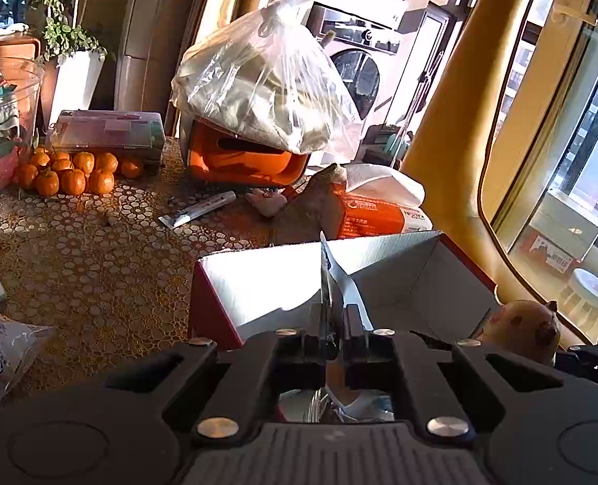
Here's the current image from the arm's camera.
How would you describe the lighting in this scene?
Bright sunlight with strong shadows
I'd like to know which is nearer the camera: the tube at (199, 208) or the patterned tablecloth at (91, 268).
the patterned tablecloth
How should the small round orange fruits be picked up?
Gently, one at a time, without squeezing
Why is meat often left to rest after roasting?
So it keeps its juices when cut
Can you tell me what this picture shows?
A dark gripper reaches toward an open box on a sunlit, cluttered table, with orange fruits, a tube and a filled plastic bag behind it.
